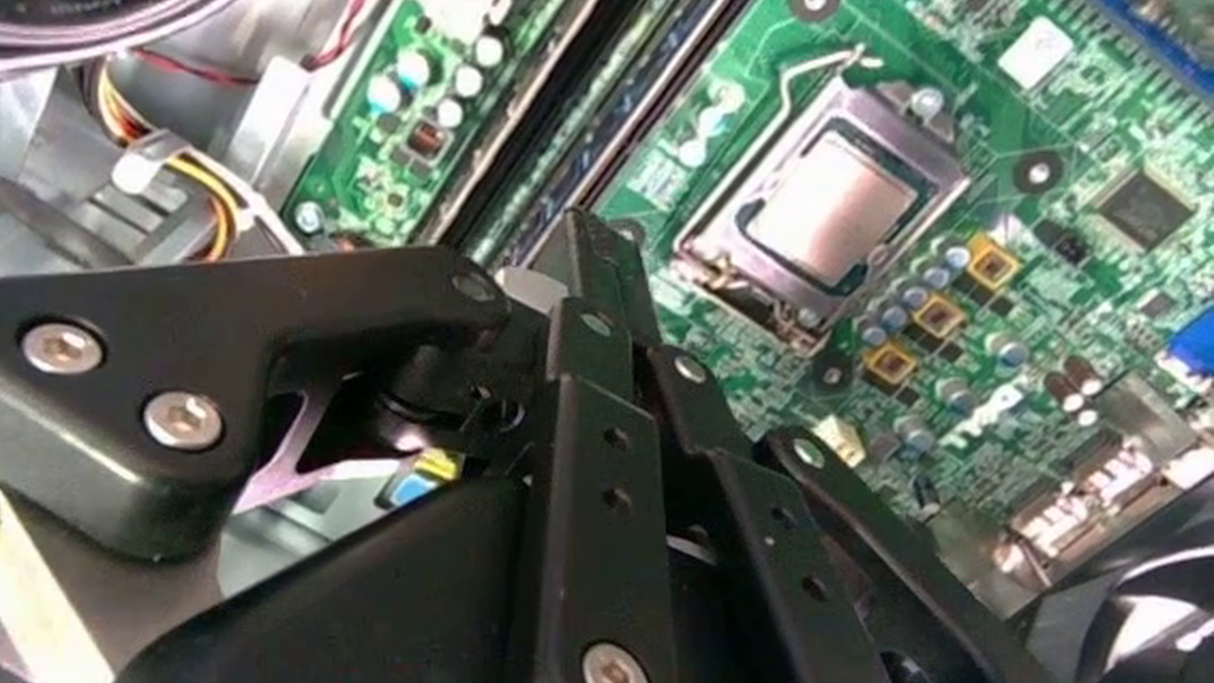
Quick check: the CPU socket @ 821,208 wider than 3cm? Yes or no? Yes.
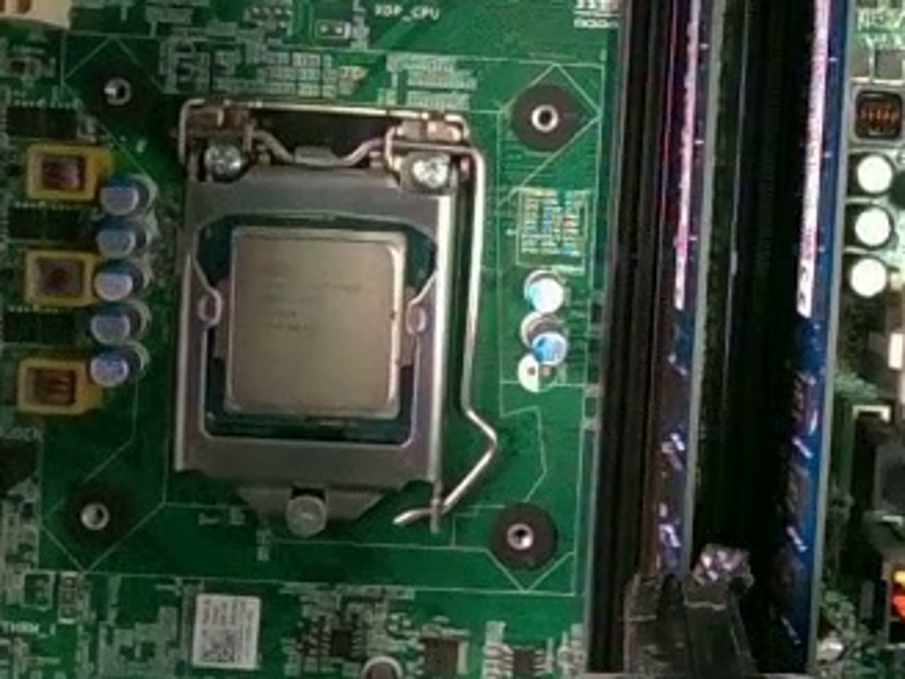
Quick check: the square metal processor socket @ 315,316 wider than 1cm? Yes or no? Yes.
